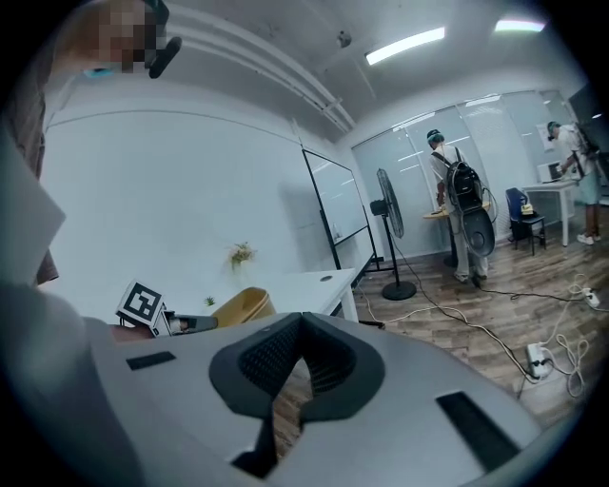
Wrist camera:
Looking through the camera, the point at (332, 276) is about 72 centimetres away.
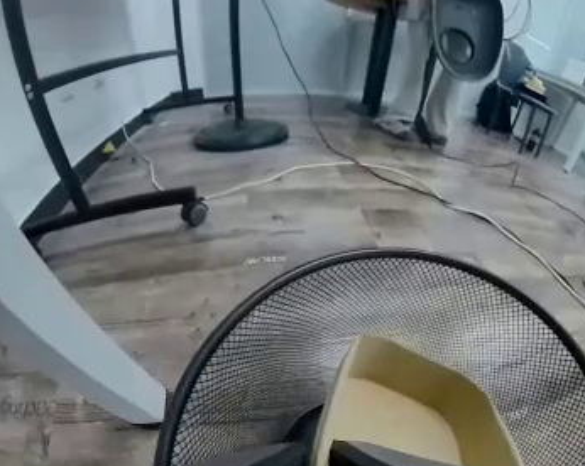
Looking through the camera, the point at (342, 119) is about 153 centimetres away.
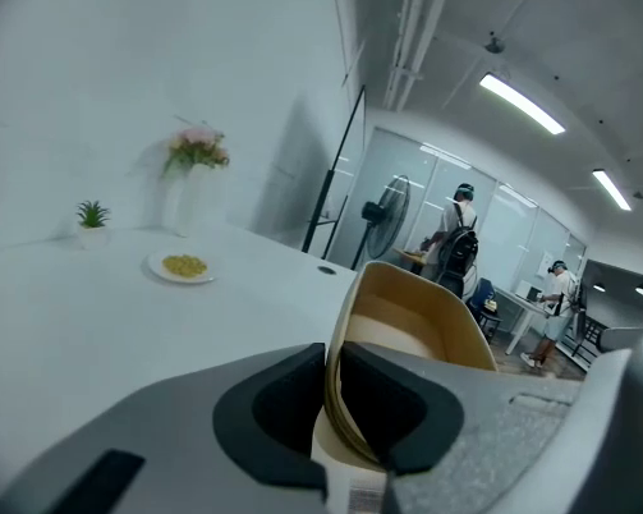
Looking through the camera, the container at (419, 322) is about 17 centimetres away.
